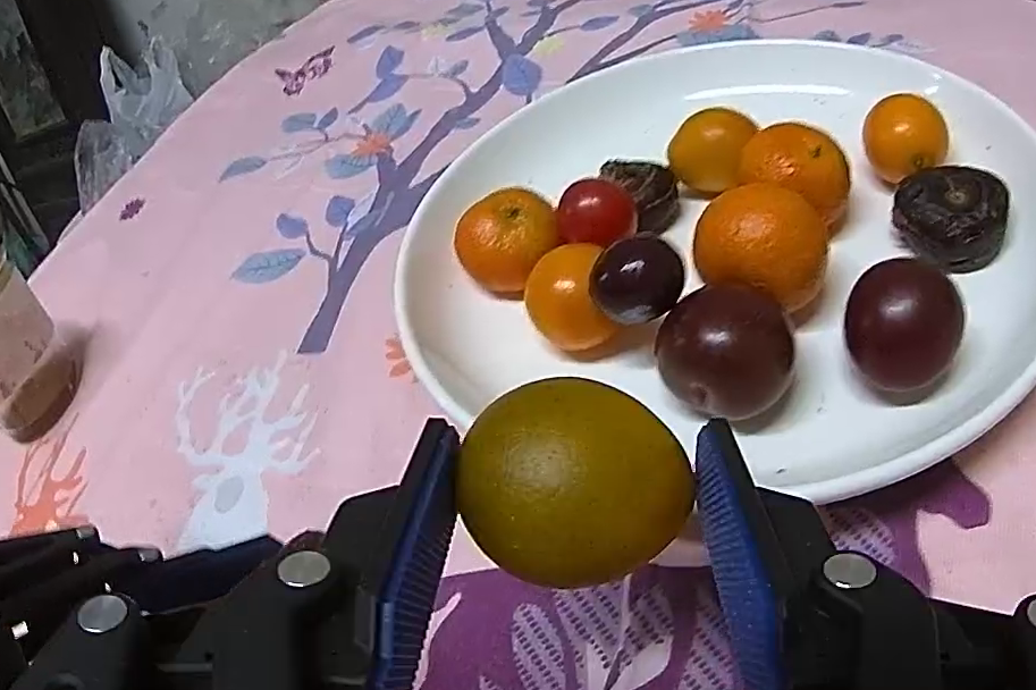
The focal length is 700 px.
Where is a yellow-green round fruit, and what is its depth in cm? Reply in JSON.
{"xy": [575, 488], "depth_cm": 10.4}
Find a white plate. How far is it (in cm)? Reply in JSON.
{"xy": [1034, 362], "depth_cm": 15.9}
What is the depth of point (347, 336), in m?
0.290
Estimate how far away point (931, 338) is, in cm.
17.7
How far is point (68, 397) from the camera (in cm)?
31.6
